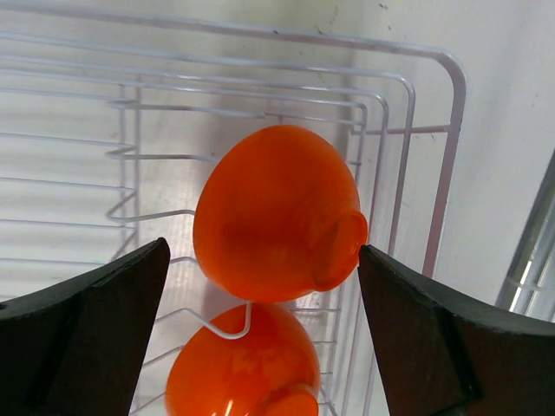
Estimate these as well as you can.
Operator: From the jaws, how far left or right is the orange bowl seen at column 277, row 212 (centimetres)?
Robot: For the fingers to line up with the orange bowl seen at column 277, row 212, the hand should shift 0.6 cm to the right.
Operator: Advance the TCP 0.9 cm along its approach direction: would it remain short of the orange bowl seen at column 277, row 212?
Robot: Yes.
